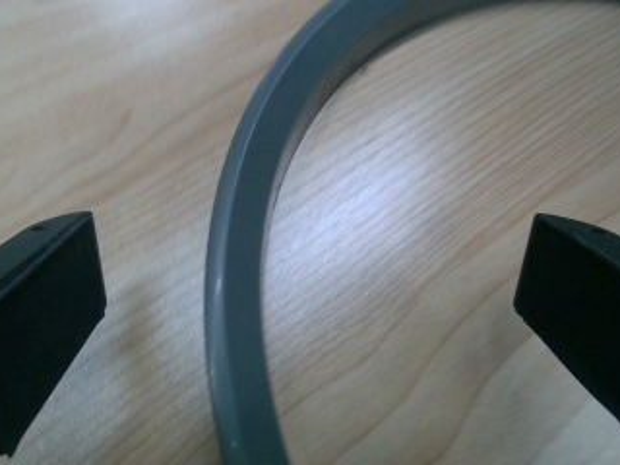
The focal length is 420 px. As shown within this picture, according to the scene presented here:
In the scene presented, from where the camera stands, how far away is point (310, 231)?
0.119 m

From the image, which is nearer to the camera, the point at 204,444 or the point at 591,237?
the point at 591,237

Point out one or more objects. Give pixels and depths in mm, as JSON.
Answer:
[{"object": "pale wood grain", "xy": [454, 194], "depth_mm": 128}]

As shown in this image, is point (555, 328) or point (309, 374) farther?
point (309, 374)

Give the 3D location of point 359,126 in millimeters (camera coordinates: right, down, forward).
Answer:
(15, -33, 134)

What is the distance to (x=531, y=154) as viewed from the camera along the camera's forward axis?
136 mm

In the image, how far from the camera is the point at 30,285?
2.39 inches

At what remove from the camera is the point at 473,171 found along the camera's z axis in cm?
13.2

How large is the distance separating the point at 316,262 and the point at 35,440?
3.16 inches

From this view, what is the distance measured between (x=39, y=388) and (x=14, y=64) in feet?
0.387

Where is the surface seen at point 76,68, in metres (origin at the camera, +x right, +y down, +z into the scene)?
(-0.077, -0.054, 0.133)

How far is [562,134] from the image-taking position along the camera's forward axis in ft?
0.460

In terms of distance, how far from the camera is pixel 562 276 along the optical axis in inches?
3.14

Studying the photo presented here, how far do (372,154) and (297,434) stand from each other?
82 millimetres

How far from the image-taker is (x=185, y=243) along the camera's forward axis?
114 mm

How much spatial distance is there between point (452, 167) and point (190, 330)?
3.56 inches

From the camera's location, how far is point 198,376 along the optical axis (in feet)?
0.335

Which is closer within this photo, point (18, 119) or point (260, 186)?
point (260, 186)
